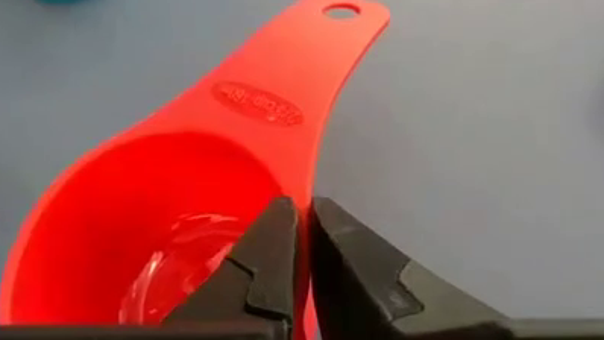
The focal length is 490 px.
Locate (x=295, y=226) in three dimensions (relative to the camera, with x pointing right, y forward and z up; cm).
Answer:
(-0.1, 9.0, -1.0)

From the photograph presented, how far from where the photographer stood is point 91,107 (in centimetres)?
23.6

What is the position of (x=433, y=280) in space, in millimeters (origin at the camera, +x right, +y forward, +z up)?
(18, 72, -15)

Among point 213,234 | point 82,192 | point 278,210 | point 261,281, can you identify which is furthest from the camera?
point 213,234

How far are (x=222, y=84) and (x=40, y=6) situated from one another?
205mm

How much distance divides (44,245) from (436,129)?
0.547ft

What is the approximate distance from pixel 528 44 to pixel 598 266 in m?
0.111

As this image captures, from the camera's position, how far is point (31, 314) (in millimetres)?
106

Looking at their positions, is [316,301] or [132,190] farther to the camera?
[132,190]

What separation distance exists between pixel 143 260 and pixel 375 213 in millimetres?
101

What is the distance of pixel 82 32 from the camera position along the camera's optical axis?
0.264 metres

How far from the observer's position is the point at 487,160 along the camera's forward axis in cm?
21.5

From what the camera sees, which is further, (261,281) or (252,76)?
(252,76)

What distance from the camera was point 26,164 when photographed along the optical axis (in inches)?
8.67

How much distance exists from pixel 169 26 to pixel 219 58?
0.129 feet

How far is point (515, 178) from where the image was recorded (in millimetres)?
210

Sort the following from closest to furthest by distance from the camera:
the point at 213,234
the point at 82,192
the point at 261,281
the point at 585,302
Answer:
1. the point at 261,281
2. the point at 82,192
3. the point at 213,234
4. the point at 585,302

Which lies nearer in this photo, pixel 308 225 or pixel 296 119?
pixel 308 225

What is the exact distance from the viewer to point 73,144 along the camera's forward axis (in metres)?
0.225

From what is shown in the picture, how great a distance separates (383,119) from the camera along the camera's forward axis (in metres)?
0.227

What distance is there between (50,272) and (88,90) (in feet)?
0.497

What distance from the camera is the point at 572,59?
242mm

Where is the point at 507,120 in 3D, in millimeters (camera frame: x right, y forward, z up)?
(90, 225, 22)
